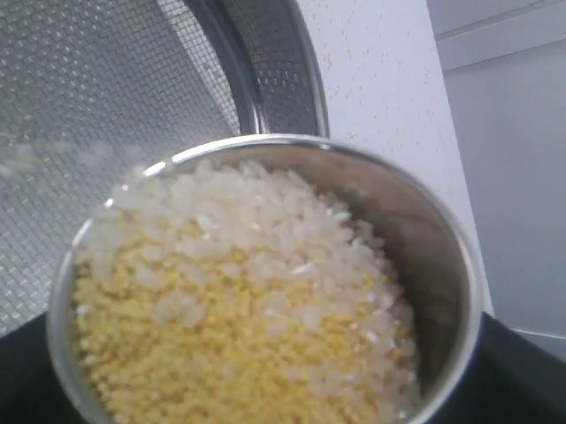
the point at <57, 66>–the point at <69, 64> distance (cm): 0.5
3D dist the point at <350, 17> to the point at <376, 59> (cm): 3.8
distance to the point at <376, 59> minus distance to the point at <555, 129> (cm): -42.9
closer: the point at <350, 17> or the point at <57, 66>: point at <57, 66>
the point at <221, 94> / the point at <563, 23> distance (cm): 73.4
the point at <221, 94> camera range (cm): 20.6
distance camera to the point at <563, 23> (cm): 70.9
